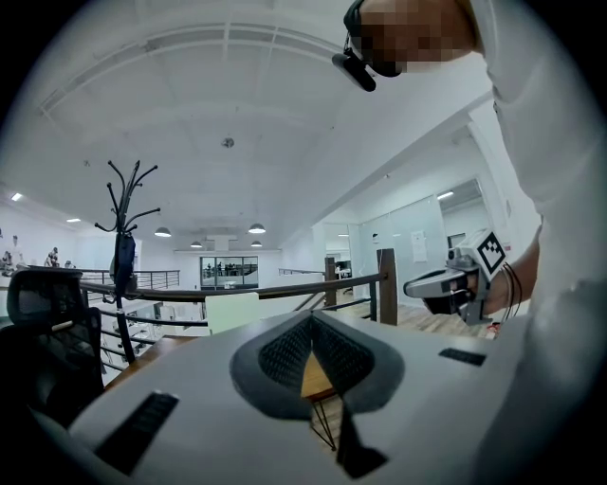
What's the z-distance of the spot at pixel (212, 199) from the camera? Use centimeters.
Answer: Approximately 416.9 cm
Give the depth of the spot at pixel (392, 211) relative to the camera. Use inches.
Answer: Approximately 136.3 in
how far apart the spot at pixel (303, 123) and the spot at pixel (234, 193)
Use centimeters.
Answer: Approximately 302.3 cm
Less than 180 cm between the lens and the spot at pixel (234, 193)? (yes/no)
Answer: No
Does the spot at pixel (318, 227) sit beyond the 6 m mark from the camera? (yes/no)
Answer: No
